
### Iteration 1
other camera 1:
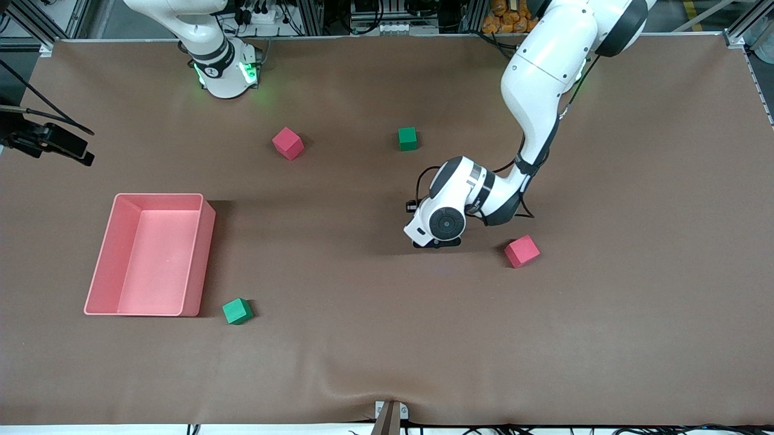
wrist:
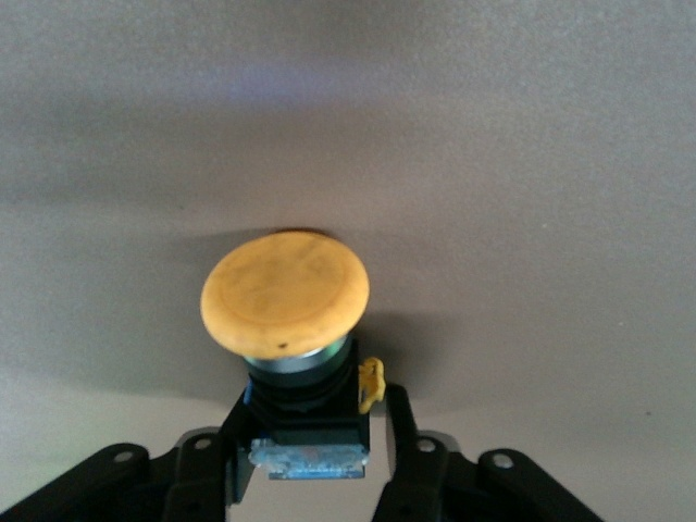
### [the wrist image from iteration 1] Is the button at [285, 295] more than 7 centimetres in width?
No.


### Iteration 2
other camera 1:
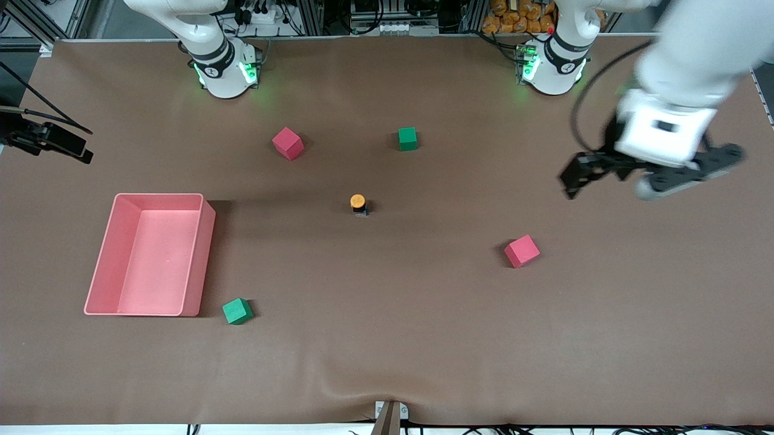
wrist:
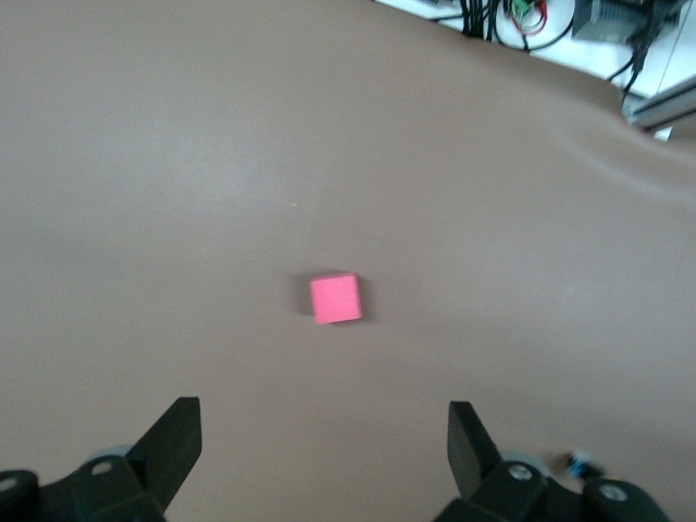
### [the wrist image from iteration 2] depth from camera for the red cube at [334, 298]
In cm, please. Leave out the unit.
56.6

